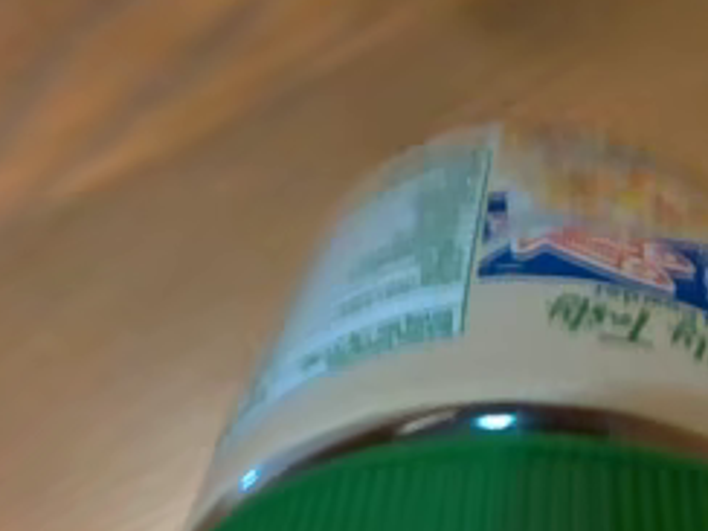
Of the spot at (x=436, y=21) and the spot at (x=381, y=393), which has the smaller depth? The spot at (x=381, y=393) is closest.
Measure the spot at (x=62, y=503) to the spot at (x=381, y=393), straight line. My estimate is 22.6 cm.
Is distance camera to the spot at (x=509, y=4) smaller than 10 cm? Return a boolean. False
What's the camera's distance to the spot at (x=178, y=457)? It's 26.9 cm away.
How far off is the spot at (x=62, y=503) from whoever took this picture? I'd say 27.3 cm.
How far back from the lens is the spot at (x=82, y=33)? Maybe 25.7 cm.
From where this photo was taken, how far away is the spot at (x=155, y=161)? The depth is 26.0 cm.
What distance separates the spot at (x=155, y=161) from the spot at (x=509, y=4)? About 10.1 cm.
